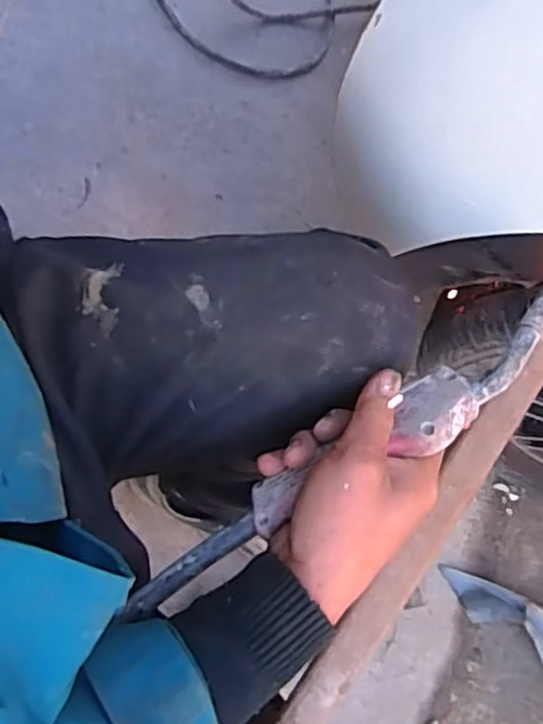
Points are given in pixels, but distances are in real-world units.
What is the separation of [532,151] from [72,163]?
0.726 metres

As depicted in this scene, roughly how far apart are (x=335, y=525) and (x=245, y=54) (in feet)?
2.924

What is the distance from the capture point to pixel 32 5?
40.79 inches

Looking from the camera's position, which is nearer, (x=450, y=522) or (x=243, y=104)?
(x=450, y=522)

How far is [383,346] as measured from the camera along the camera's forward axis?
431mm

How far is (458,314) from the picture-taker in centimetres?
66.9

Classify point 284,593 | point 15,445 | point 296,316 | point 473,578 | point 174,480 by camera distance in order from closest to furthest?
1. point 15,445
2. point 284,593
3. point 296,316
4. point 174,480
5. point 473,578

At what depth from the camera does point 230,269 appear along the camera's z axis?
44.8 cm

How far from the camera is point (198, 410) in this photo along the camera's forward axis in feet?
1.543

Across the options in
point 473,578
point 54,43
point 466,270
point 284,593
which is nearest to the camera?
point 284,593

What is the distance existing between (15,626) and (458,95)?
1.268 feet

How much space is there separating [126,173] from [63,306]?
57.6 cm

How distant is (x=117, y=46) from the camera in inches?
41.06

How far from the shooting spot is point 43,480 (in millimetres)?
341

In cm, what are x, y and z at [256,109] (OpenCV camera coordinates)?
(-2.2, -37.9, 106.0)

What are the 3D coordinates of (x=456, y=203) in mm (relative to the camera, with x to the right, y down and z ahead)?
(130, -111, 490)

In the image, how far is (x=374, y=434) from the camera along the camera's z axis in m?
0.395

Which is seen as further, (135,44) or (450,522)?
(135,44)

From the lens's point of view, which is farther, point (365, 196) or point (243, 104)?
point (243, 104)

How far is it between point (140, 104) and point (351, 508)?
829 millimetres

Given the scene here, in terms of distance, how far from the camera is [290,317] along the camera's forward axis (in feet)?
1.390

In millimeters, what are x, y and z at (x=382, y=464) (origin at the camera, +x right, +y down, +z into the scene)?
(63, 58, 388)

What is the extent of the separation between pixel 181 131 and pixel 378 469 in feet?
2.553
